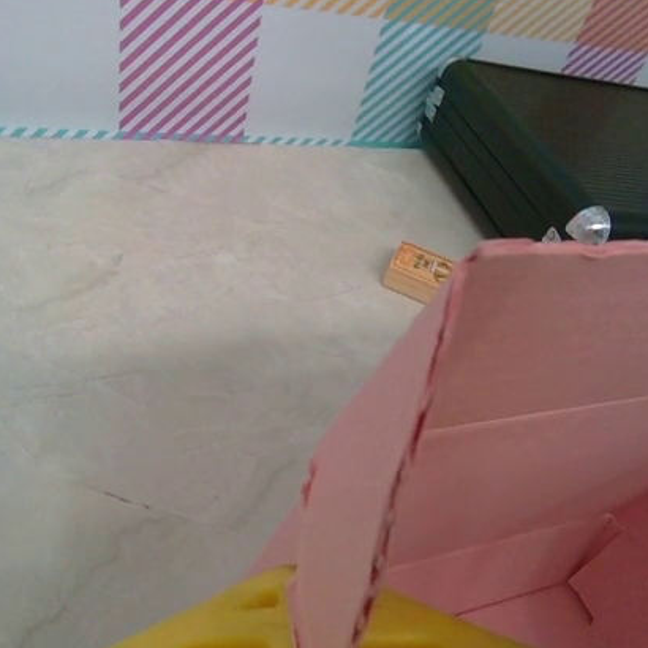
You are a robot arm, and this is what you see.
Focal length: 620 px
Does the hand's line of travel pass the box at x=598, y=402 at a distance of 3 cm or less? True or false?
false

Would a 5 cm advance of the TCP along its approach vector fall short of the box at x=598, y=402? True or false?
false

